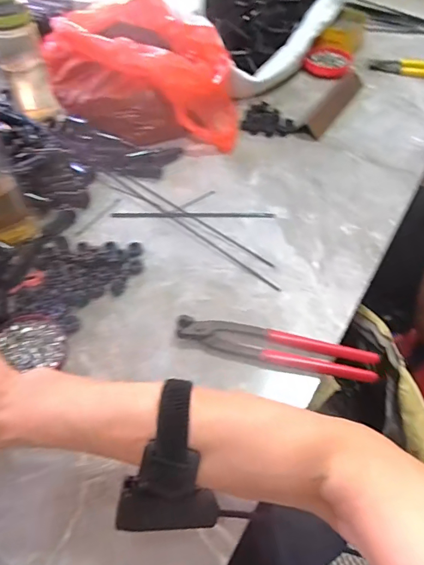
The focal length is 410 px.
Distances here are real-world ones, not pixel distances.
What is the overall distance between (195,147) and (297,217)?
0.651ft

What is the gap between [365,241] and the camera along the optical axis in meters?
0.512

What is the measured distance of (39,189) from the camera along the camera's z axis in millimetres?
534

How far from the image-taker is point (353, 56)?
31.99 inches

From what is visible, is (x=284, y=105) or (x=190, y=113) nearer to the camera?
(x=190, y=113)

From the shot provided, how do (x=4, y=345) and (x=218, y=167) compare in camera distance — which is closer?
(x=4, y=345)

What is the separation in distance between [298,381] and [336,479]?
0.549 ft

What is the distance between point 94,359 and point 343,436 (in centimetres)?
26.0

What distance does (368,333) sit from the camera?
70.1cm

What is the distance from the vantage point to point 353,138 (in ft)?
2.141

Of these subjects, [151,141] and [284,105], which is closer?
[151,141]

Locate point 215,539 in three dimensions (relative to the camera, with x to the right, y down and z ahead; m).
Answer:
(0.003, 0.199, 0.317)

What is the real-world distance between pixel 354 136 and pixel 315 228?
0.229 m

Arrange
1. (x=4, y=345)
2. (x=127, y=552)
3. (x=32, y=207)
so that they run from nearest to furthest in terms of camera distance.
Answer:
(x=127, y=552), (x=4, y=345), (x=32, y=207)

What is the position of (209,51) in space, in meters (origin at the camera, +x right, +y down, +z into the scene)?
(-0.004, -0.365, 0.642)

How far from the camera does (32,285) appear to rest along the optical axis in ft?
1.512

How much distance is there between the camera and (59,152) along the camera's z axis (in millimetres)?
580

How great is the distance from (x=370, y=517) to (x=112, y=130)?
0.590m

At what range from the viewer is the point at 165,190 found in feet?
1.875

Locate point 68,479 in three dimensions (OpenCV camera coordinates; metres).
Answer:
(-0.119, 0.164, 0.340)

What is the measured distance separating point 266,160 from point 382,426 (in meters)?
0.495

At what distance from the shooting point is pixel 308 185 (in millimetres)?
583

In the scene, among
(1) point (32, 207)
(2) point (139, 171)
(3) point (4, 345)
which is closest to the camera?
(3) point (4, 345)
